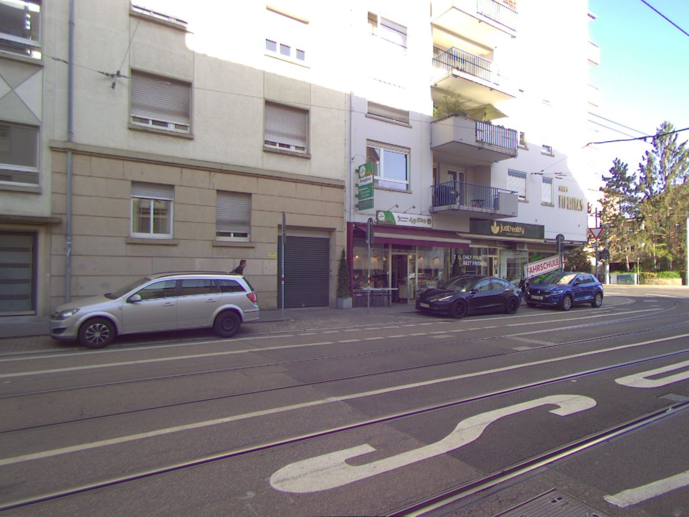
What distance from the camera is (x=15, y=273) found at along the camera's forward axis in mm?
11899

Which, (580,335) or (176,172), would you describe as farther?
(176,172)

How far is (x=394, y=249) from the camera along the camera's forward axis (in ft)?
66.8

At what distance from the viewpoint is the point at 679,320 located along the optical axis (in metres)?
11.9

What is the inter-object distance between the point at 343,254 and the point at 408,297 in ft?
13.4

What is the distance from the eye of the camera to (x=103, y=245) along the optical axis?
1251 cm

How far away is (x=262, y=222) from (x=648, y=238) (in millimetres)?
59317

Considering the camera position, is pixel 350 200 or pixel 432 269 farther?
pixel 432 269

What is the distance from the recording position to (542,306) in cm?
1712

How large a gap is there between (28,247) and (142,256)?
2.79 meters

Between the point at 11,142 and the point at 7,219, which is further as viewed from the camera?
the point at 11,142

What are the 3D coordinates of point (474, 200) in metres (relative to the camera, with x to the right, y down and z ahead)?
(6.81, -2.93, 21.91)

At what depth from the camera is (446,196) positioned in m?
18.0

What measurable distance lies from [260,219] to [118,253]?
4.46m

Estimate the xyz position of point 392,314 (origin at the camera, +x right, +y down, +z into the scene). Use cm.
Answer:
(162, 179, 1410)

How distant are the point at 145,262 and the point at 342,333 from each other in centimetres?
682

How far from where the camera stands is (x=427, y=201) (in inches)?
747

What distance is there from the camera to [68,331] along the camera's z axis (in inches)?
348

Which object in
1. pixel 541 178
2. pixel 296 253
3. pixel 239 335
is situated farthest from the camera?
pixel 541 178

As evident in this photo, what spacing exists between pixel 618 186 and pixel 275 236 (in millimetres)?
59029

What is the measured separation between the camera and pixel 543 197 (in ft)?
77.6

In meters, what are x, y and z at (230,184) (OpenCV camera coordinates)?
(-3.80, -2.39, 14.36)

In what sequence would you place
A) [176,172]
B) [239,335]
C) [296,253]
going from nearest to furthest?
[239,335] → [176,172] → [296,253]
